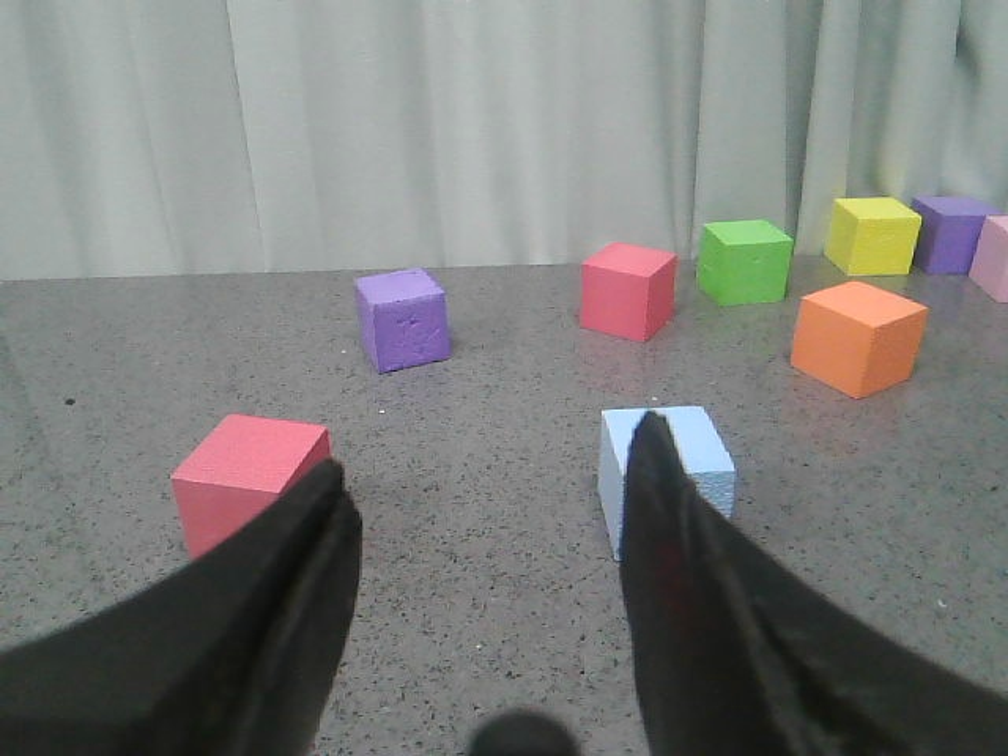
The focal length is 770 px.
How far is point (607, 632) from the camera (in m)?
0.379
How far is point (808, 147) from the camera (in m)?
0.763
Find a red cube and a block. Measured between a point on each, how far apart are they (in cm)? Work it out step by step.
Red cube: at (627, 282), depth ~ 63.1 cm
Block: at (249, 457), depth ~ 41.1 cm
Gap across the image ~ 26.0 cm
Depth gap = 63.1 - 41.1 = 22.0 cm
Total distance = sqrt(gap across the image**2 + depth gap**2) = sqrt(26.0**2 + 22.0**2) = 34.1 cm
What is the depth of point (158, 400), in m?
0.582
